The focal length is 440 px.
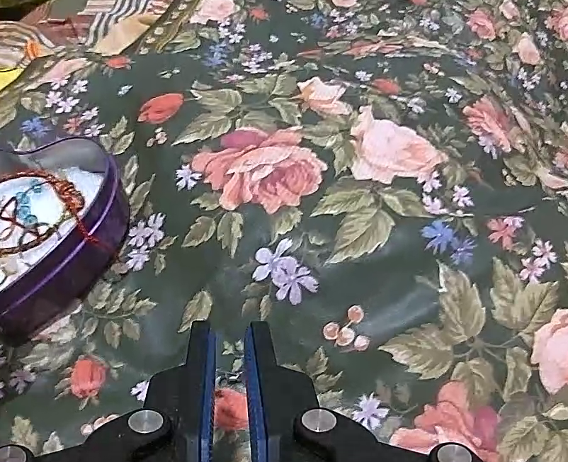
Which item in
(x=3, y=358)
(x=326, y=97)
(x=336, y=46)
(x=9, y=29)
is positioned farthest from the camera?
(x=9, y=29)

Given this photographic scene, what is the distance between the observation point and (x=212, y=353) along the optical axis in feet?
0.35

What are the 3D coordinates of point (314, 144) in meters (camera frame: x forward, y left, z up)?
(0.223, -0.016, 0.044)

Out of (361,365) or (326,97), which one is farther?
(326,97)

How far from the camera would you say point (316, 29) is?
0.49 m

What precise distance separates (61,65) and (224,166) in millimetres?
207

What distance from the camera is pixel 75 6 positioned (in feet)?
2.88

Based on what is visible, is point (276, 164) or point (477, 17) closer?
point (276, 164)

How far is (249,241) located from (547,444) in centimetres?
15.3

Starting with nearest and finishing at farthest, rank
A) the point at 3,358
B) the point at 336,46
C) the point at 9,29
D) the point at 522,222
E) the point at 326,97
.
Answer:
the point at 3,358
the point at 522,222
the point at 326,97
the point at 336,46
the point at 9,29

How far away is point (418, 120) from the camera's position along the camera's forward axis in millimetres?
255

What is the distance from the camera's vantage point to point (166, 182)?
21.0 centimetres

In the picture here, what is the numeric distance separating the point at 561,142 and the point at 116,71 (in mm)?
447

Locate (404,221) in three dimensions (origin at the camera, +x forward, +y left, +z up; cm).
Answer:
(18.7, -5.3, 0.4)

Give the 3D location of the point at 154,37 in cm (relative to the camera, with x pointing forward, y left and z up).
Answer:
(45.8, 14.5, 22.6)

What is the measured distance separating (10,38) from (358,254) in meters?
0.88

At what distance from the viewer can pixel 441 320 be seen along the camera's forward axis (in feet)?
0.56

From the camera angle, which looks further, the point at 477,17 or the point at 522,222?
the point at 477,17

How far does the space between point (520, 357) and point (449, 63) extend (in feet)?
0.93

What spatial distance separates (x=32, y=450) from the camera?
137 mm

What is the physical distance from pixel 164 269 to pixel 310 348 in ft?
0.24

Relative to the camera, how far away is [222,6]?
46.3 centimetres

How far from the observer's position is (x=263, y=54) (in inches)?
17.43
